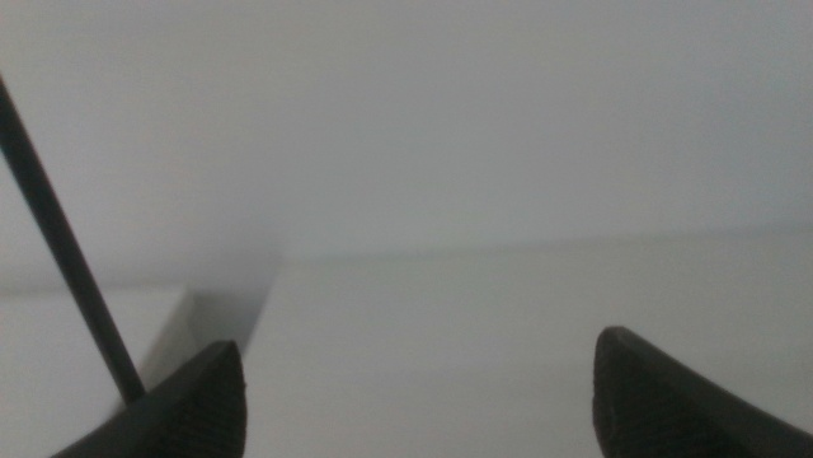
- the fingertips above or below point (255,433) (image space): above
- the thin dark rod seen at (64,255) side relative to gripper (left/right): left
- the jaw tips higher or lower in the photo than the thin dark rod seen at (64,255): lower
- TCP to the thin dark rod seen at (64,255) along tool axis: 29.0 cm
